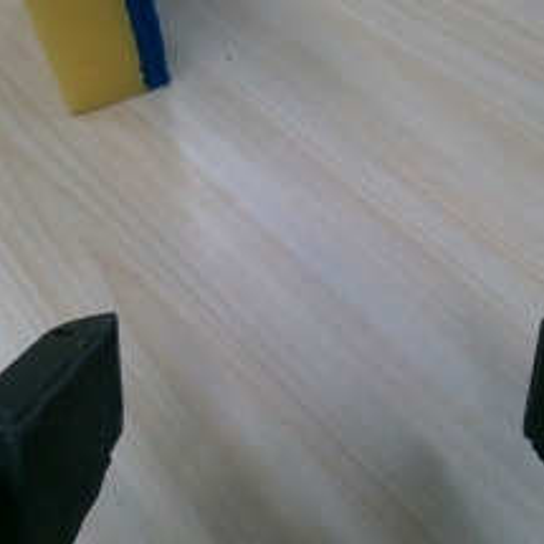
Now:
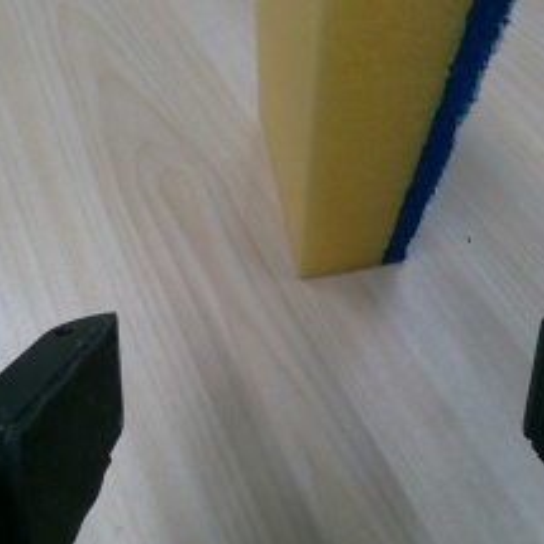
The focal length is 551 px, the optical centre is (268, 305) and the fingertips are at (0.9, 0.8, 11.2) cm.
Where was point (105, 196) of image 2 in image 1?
out of view
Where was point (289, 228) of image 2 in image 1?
[55, 77]
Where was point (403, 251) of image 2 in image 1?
[165, 75]
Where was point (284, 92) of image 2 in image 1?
out of view
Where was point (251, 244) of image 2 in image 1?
[22, 98]
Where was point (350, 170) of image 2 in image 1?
out of view
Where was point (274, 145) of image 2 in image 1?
out of view
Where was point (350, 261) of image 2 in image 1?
[116, 93]
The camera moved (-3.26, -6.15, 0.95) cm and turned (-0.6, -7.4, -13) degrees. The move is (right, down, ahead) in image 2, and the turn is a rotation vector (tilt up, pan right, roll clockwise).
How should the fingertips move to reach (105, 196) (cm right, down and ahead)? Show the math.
Same point in image 1: out of view, so can't triangulate
Estimated depth ≈ 17.6 cm
Right of the camera = (x - centre x) · depth / focal length = (105 - 268) · 17.6 / 551 = -5.2 cm
Down from the camera = (y - centre y) · depth / focal length = (196 - 305) · 17.6 / 551 = -3.5 cm
From the fingertips = (right, down, depth) - fingertips = (-5.2, -3.5, 17.6) - (0.9, 0.8, 11.2) = (-6.1, -4.3, 6.4) cm
If I closed now, would that point be between the fingertips? no
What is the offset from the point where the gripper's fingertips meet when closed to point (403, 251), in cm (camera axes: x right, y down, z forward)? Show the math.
Same point in image 1: (165, 75)
Lens distortion: small
Corrected for the turn = (165, 75) rotated by (0.6, 7.4, 13) degrees = (291, 61)
Parallax in y = 61 - 251 = -190 px
Pixels from centre = 61 - 305 = -244 px
Depth = (focal length · move down - pixels from centre · move ahead) / parallax = (551 · (-6.15) - (-244) · 0.95) / (-190) = (-3388.65 - (-231.8)) / (-190) = -3156.85 / (-190) = 16.6 cm
Right of the camera = (x - centre x) · depth / focal length = (403 - 268) · 16.6 / 551 = 4.1 cm
Down from the camera = (y - centre y) · depth / focal length = (251 - 305) · 16.6 / 551 = -1.6 cm
From the fingertips = (right, down, depth) - fingertips = (4.1, -1.6, 16.6) - (0.9, 0.8, 11.2) = (3.2, -2.4, 5.4) cm
If I closed now, would that point be between the fingertips? no
